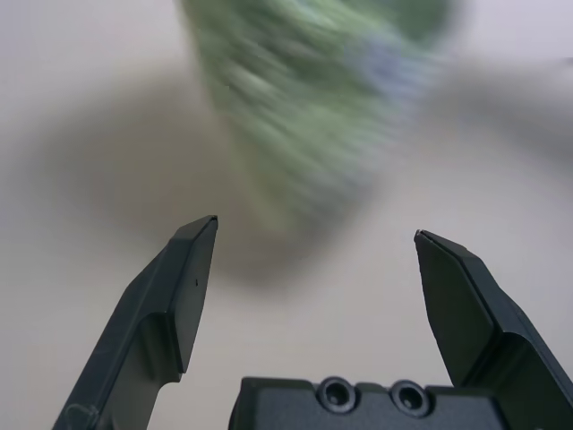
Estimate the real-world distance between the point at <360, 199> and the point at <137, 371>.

The 3D distance between the point at <360, 199> and the point at <137, 371> comes to 19.6 cm.

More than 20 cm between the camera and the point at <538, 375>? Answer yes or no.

no

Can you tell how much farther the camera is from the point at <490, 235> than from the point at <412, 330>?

The distance from the camera to the point at <490, 235> exceeds that to the point at <412, 330> by 2.9 cm.

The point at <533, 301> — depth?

The point at <533, 301> sits 19.5 cm from the camera.

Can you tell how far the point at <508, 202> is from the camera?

The depth at the point at <508, 202> is 23.4 cm.

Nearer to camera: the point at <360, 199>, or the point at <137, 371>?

For the point at <360, 199> versus the point at <137, 371>, closer to the camera is the point at <137, 371>.

